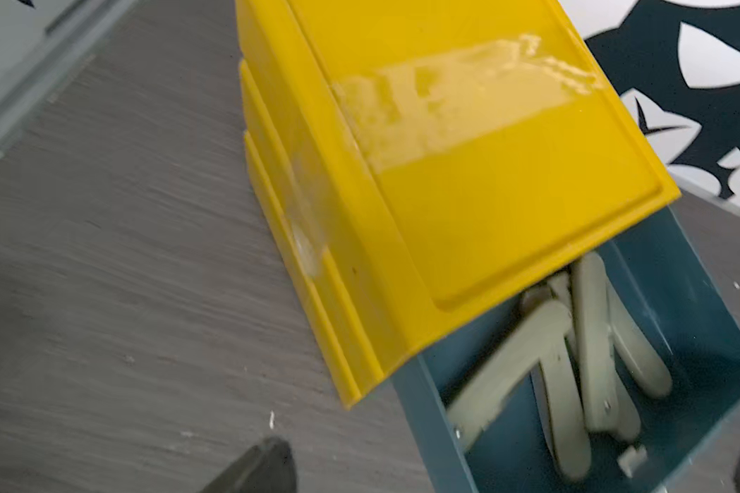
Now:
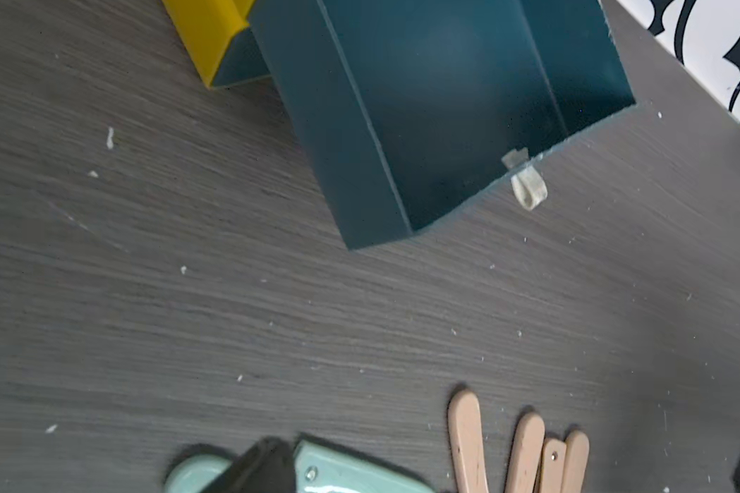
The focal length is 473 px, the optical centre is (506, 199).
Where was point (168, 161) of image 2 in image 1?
[304, 430]
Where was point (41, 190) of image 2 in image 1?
[231, 466]
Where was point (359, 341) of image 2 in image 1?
out of view
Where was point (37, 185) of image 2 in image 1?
[229, 463]
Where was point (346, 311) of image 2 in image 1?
out of view
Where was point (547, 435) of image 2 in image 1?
out of view
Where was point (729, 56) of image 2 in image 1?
out of view
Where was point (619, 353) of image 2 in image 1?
out of view
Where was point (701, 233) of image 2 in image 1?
out of view
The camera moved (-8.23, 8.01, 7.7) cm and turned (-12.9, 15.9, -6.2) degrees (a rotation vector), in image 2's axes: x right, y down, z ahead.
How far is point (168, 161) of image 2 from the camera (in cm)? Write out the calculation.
Match in image 1: (304, 430)
Lens distortion: small, but non-square pixels can throw off triangulation
Depth by eye ~ 24.2 cm
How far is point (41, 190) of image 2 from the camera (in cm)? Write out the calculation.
Match in image 1: (231, 466)
Lens distortion: small, but non-square pixels can throw off triangulation
Depth by eye ~ 20.8 cm
